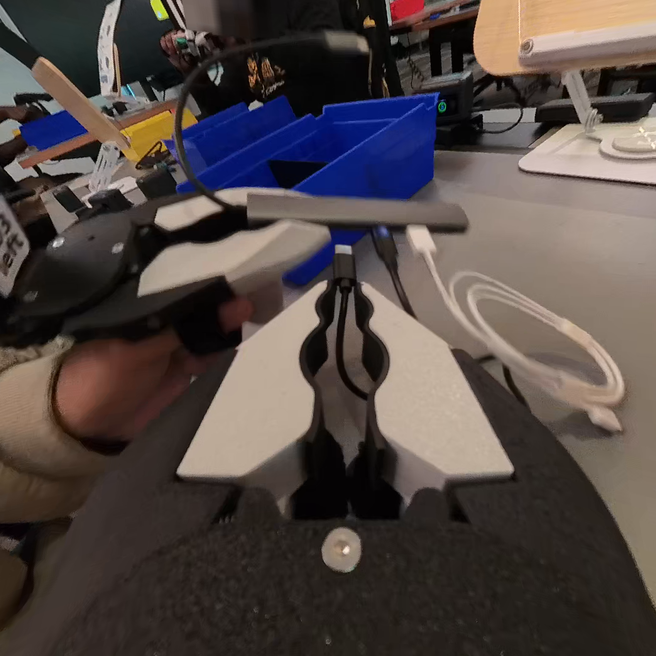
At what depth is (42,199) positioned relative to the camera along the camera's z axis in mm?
1275

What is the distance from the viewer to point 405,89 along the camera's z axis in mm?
2904

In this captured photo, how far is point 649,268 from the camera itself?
0.24 m

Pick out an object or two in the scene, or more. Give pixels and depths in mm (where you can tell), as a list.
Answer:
- black cable (385, 252)
- white cable coil (532, 343)
- grey table (596, 265): 263 mm
- blue bin (338, 144)
- hub (355, 214): 172 mm

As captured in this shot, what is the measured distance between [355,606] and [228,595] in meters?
0.02

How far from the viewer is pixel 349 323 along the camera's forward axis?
308mm

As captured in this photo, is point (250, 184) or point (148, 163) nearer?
point (250, 184)

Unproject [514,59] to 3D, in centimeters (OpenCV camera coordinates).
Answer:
(19.5, -27.9, 32.6)

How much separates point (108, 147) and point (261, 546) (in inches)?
52.77

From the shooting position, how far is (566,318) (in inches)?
9.39

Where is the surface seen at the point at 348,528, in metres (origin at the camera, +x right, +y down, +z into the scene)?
(0.003, 0.031, 0.053)

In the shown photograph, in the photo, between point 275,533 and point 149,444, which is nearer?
point 275,533

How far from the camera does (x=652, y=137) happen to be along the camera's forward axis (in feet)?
1.14

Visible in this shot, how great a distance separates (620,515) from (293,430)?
0.18m

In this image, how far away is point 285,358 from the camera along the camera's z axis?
0.09m

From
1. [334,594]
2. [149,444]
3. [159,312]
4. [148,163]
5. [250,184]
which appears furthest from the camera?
[148,163]

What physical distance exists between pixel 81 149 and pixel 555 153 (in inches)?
77.43

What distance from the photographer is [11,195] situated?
3.938 feet
